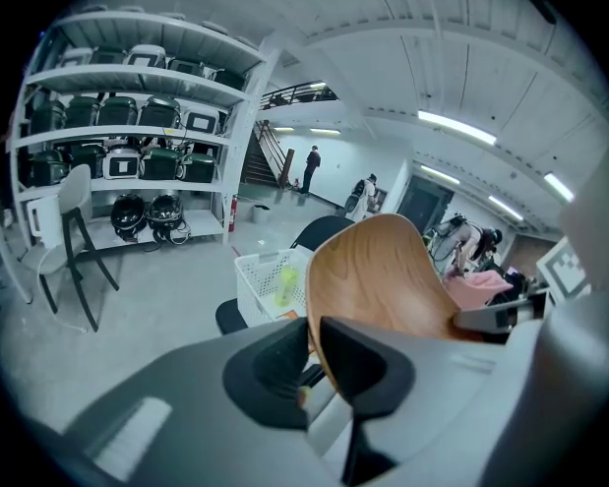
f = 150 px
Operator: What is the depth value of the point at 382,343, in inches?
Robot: 2.4 inches.
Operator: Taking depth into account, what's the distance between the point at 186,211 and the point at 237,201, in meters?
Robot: It comes to 0.700 meters.
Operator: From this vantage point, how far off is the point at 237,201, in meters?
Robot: Estimated at 1.982 meters.
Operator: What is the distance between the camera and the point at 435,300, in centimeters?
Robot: Roughly 15.1 centimeters.
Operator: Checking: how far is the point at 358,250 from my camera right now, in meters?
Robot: It's about 0.198 meters away.
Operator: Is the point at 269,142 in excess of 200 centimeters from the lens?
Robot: Yes
